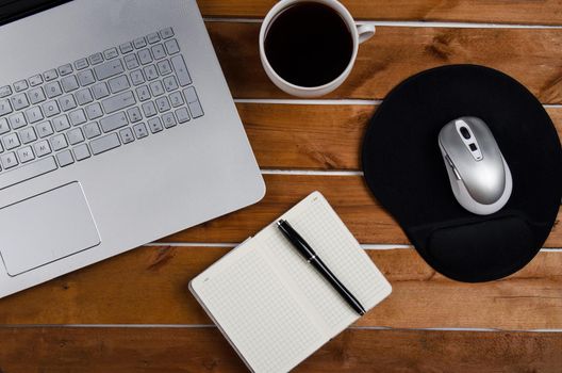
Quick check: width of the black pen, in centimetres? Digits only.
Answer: 1.0
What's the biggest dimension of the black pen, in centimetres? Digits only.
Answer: 13.7
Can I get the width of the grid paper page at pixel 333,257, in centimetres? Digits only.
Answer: 8.1
